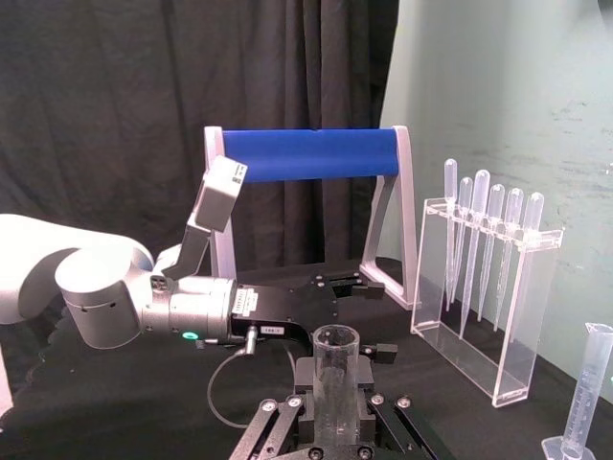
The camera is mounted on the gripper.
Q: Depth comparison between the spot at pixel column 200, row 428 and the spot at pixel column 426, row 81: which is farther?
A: The spot at pixel column 426, row 81
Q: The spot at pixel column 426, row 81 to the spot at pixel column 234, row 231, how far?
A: 71.9 centimetres
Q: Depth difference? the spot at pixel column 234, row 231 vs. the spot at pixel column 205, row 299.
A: 81.3 centimetres
